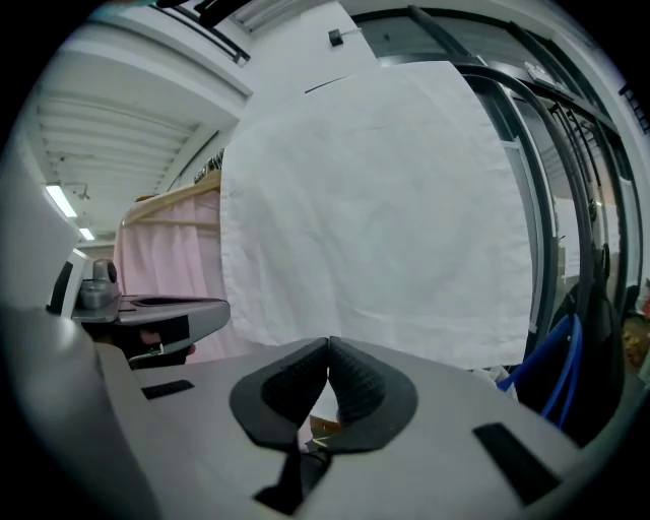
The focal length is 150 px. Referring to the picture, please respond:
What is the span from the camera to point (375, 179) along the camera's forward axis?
0.175 meters

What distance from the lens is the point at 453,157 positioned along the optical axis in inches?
5.13

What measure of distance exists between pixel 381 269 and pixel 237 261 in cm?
28.7

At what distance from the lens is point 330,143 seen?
0.633ft

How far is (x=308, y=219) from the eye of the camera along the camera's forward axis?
0.717 feet

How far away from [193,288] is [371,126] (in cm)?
42.4

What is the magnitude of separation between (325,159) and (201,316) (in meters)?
0.237

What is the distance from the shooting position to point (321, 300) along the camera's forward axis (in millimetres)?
222

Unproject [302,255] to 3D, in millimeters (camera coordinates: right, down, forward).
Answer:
(-40, -10, 228)

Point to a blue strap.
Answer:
(565, 369)

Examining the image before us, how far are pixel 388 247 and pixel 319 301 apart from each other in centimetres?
12.4

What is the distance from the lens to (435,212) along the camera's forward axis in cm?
15.0

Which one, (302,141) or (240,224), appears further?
(240,224)

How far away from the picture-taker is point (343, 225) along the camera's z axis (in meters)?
0.198

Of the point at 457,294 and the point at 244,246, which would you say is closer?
the point at 457,294

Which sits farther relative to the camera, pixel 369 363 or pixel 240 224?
pixel 240 224

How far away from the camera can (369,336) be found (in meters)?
0.195

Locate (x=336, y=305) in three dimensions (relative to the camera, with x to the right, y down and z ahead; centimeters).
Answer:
(1.2, 6.1, 21.2)
